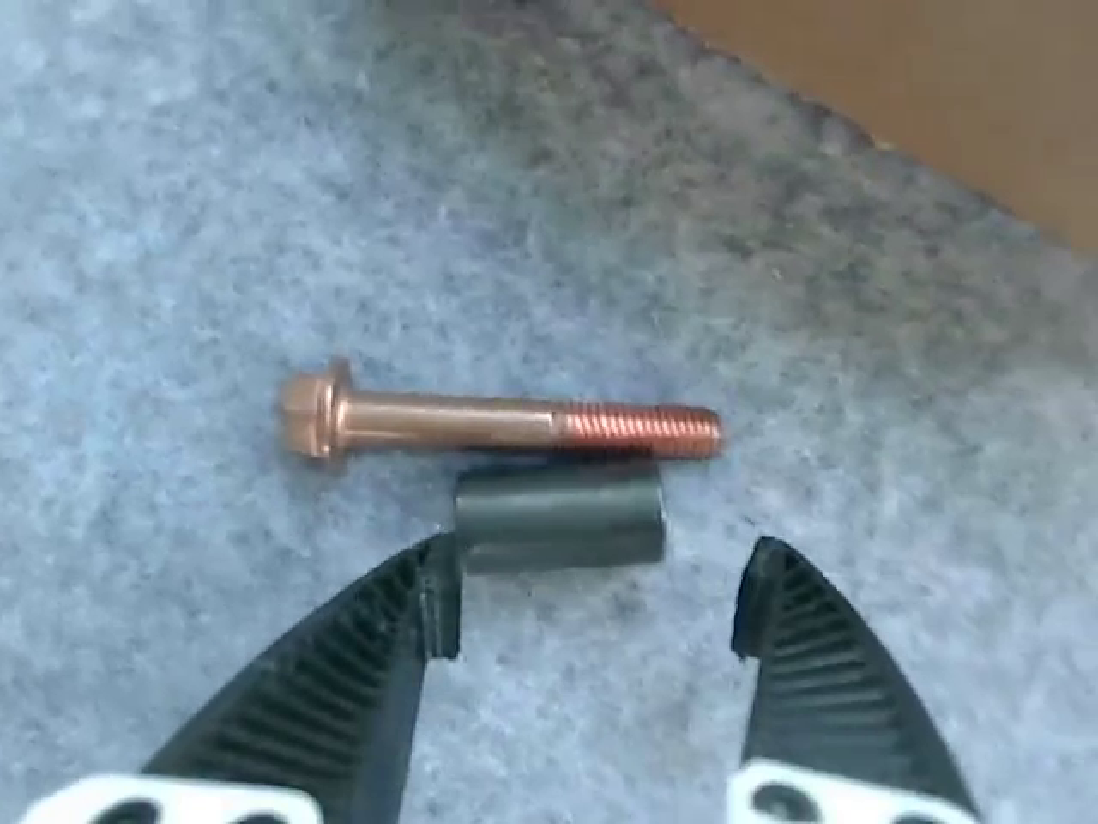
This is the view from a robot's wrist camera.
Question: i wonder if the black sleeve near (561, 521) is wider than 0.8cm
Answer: Yes

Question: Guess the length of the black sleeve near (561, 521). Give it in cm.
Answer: Around 3.7cm

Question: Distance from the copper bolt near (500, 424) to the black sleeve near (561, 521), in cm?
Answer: Around 2.0cm

